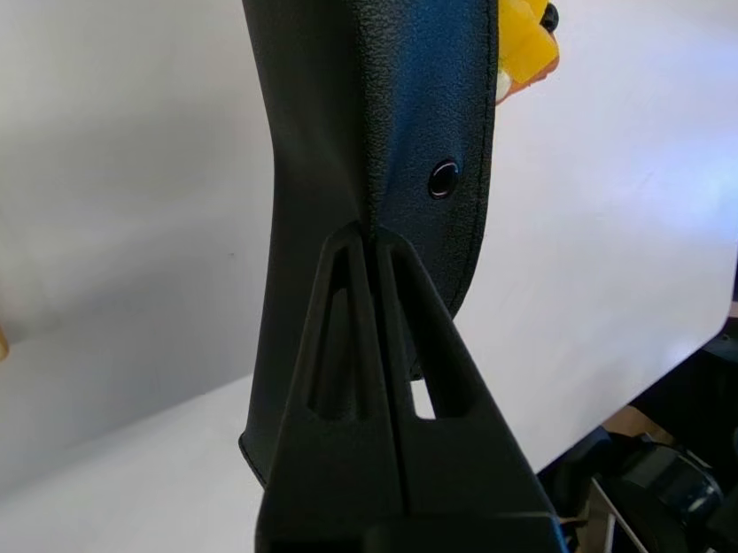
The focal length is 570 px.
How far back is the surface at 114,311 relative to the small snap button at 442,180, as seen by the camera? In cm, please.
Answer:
7
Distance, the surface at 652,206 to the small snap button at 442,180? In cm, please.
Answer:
38
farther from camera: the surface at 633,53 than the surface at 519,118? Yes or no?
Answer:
yes
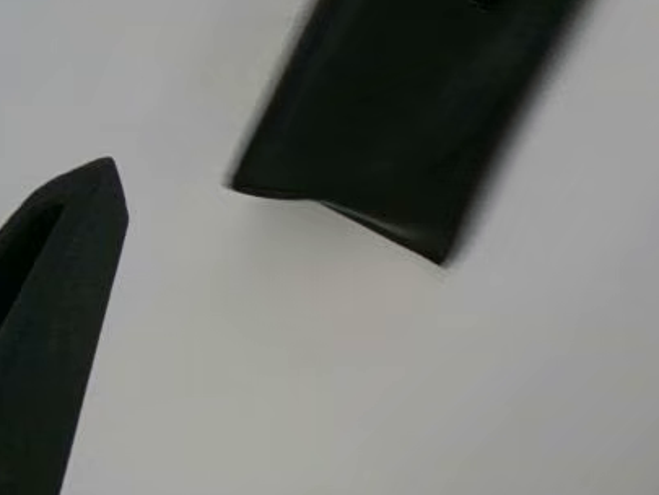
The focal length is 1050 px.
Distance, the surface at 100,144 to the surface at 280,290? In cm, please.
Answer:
8
